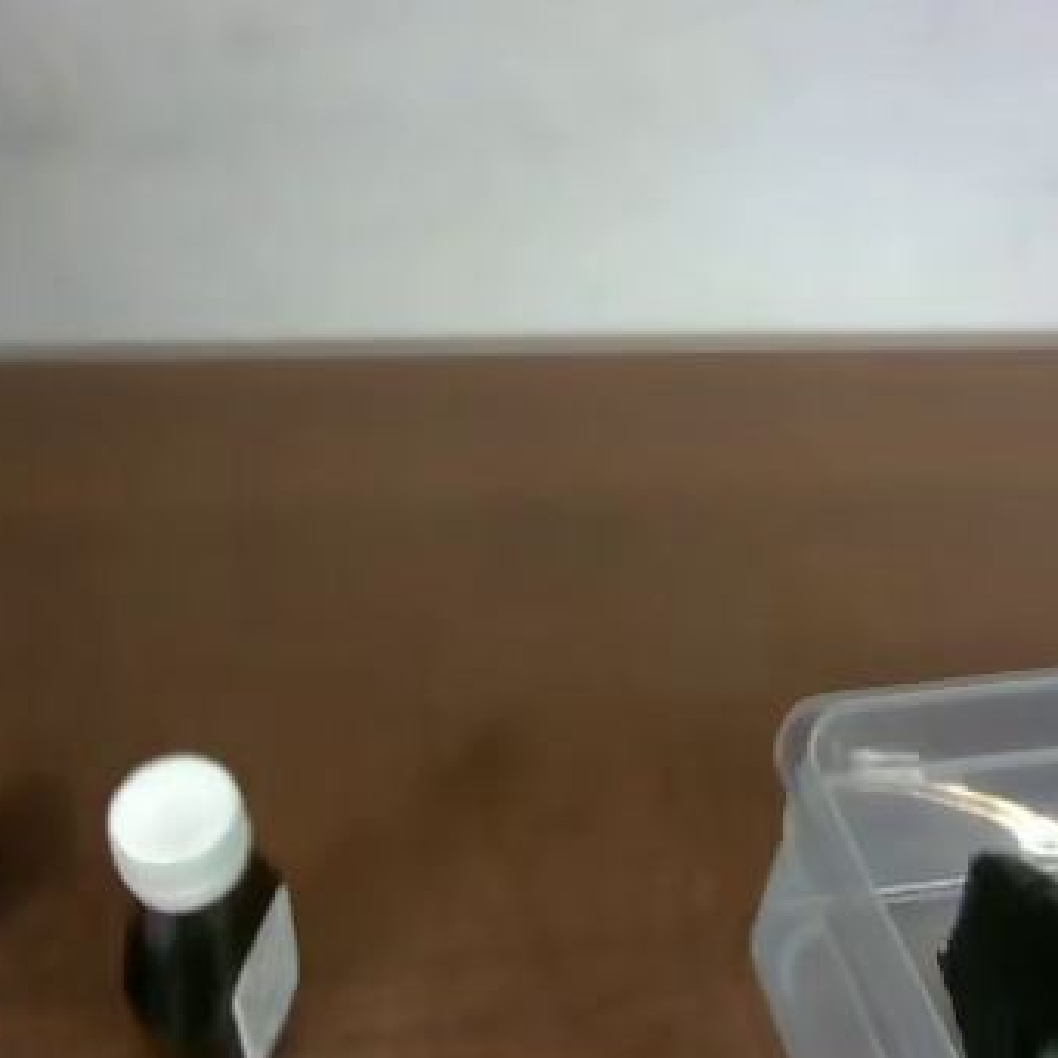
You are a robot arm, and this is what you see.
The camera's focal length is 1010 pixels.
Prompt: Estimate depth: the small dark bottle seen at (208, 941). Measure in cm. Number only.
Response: 23.4

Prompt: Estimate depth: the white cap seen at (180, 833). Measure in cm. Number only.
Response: 22.0

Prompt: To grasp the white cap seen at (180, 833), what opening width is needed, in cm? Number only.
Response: 3.0

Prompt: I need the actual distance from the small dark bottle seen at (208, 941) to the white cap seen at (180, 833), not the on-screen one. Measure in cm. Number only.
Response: 3.3

